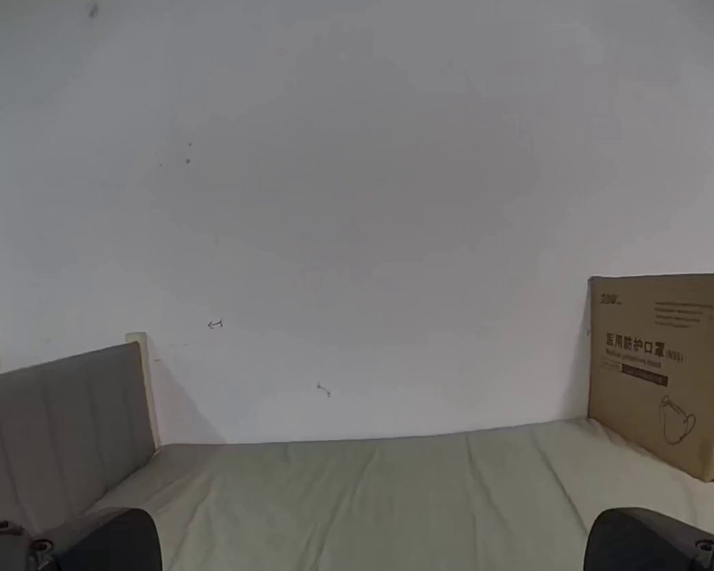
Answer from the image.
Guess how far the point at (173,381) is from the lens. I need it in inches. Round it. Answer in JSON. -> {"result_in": 45}
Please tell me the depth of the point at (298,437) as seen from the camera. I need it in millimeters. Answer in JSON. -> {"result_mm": 1156}
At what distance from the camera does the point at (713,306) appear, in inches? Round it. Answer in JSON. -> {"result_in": 25}
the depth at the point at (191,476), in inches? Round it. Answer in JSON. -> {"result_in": 35}
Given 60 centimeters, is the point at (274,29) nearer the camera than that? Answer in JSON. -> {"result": false}
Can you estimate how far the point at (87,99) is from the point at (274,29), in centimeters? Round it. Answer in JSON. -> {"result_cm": 77}
